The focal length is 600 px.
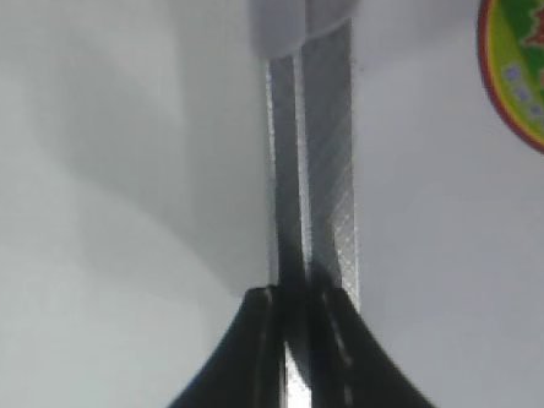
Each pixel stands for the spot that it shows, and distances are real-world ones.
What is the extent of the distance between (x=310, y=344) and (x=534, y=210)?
5.4 cm

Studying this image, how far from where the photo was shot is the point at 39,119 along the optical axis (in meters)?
0.112

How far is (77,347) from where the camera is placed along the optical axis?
0.413ft

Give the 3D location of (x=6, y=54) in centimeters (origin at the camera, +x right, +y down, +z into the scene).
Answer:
(-4.7, -2.7, 10.8)

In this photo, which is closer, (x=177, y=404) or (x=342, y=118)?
(x=177, y=404)

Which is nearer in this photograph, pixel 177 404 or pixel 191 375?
pixel 177 404

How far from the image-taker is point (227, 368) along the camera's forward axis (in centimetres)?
8.7

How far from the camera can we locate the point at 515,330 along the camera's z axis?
5.15 inches

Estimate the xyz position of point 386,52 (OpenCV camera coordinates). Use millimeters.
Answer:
(21, -28, 108)

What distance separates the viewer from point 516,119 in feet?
0.367

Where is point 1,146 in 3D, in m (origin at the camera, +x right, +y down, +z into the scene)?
(-0.050, -0.011, 0.113)

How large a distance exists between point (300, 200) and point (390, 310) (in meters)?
0.032

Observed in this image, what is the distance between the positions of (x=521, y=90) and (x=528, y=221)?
0.029 meters

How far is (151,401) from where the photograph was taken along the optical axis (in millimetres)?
131

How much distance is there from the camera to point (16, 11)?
0.106 meters

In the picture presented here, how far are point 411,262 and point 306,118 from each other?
0.038 meters

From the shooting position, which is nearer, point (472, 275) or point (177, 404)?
point (177, 404)

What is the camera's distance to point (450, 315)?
0.129 meters

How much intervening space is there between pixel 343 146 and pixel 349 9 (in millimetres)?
25

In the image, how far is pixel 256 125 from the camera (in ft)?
0.377

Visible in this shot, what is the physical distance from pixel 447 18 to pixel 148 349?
3.45 inches
